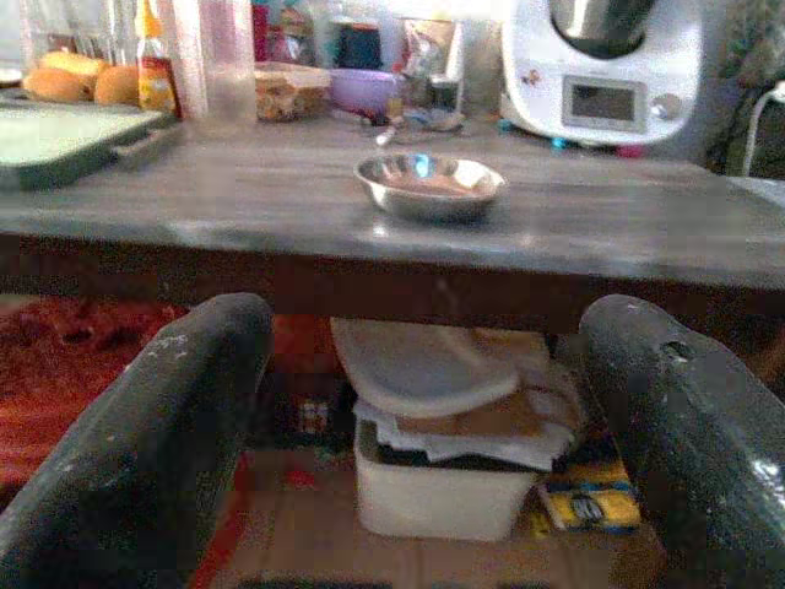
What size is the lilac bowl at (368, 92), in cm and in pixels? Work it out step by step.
Actual span: about 9.7 cm
Edges: (331, 90), (394, 94)
Span in pixels = sqrt((394 - 331)^2 + (94 - 90)^2) = 63 px
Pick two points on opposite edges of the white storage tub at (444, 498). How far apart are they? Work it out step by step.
Actual span: about 29.1 cm
Edges: (357, 473), (516, 520)
Span in pixels = sqrt((516 - 357)^2 + (520 - 473)^2) = 166 px
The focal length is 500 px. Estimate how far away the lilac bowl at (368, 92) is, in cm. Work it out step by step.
Distance from the camera = focal length * actual span / span in pixels = 500 * 9.7 / 63 = 77.0 cm
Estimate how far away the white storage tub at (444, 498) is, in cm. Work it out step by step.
Distance from the camera = focal length * actual span / span in pixels = 500 * 29.1 / 166 = 87.7 cm
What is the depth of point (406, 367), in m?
0.865
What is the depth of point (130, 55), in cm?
76.2
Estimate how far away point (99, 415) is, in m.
0.061
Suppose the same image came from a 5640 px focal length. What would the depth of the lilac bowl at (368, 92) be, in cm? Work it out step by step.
Distance from the camera = focal length * actual span / span in pixels = 5640 * 9.7 / 63 = 868.4 cm
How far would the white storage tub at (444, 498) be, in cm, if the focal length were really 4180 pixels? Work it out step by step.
Distance from the camera = focal length * actual span / span in pixels = 4180 * 29.1 / 166 = 732.8 cm
